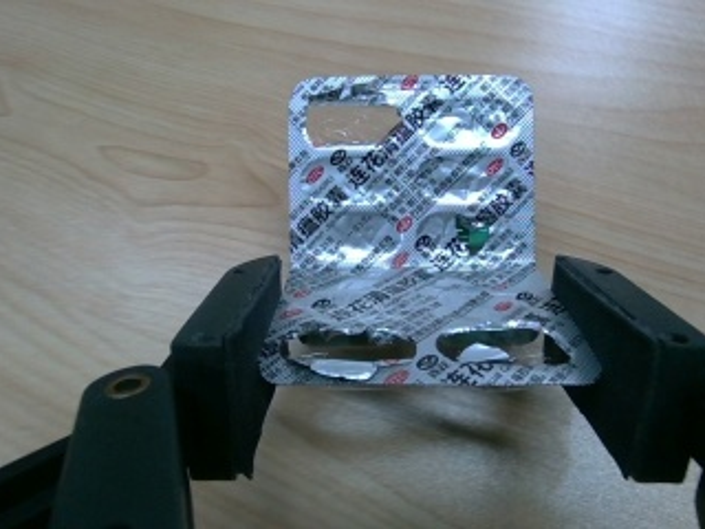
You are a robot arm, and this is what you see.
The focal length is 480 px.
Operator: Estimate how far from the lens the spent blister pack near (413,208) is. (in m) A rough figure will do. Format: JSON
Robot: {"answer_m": 0.10}
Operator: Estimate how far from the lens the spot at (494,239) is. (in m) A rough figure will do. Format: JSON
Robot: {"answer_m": 0.10}
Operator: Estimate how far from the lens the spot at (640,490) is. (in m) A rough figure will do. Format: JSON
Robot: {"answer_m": 0.10}
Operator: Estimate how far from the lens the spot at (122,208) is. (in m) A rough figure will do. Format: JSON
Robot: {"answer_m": 0.14}
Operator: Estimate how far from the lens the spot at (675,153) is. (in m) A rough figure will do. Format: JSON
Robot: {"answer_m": 0.13}
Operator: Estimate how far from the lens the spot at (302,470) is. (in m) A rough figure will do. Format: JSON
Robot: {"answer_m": 0.11}
